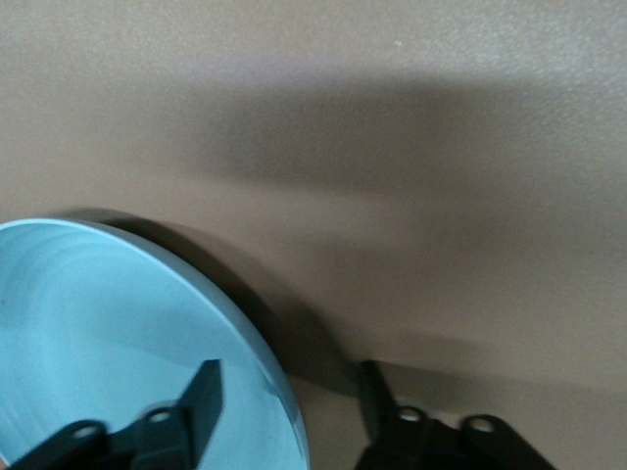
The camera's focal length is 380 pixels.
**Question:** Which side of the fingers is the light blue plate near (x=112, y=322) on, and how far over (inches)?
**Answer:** left 3.6 in

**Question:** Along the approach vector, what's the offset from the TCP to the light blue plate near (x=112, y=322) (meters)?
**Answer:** 0.030 m

